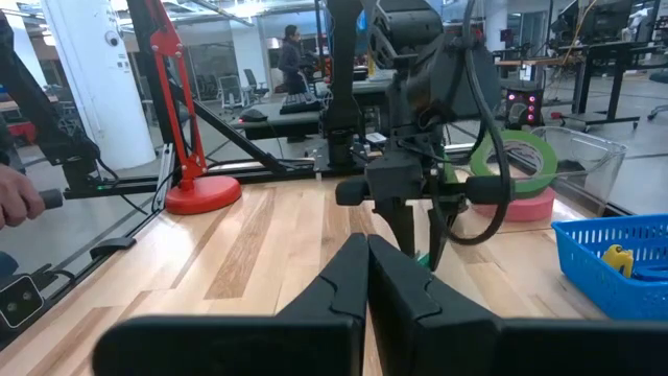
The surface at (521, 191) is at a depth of 0.495 m.
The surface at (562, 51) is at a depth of 3.616 m.
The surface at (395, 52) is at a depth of 0.333 m.
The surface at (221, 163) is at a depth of 0.862 m.
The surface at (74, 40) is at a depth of 2.970 m.
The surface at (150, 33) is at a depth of 0.591 m.
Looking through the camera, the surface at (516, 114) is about 3.653 m away.
